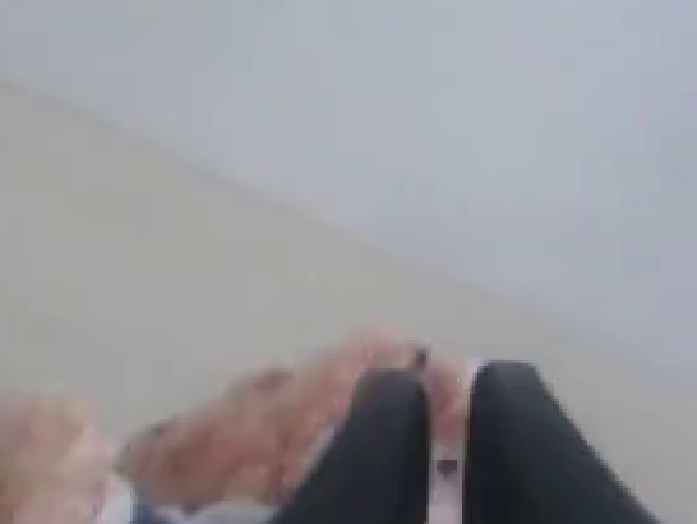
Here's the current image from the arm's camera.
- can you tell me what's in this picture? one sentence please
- it's a blurry close-up of two dark gripper fingers near some fuzzy pinkish-brown shapes, with a plain beige surface and a pale bluish-grey area behind them.
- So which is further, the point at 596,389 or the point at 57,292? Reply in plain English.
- Checking the point at 596,389 against the point at 57,292, the farther from the camera turns out to be the point at 596,389.
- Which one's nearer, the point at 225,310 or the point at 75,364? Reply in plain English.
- The nearer to the camera, of the point at 225,310 and the point at 75,364, is the point at 75,364.
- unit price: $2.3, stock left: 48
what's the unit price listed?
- $2.3
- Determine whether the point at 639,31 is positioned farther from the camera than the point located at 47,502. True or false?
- true
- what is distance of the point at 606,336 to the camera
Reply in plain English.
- In this image, the depth of the point at 606,336 is roughly 71.5 centimetres.
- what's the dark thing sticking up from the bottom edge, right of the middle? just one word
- gripper
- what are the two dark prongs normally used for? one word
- grasping
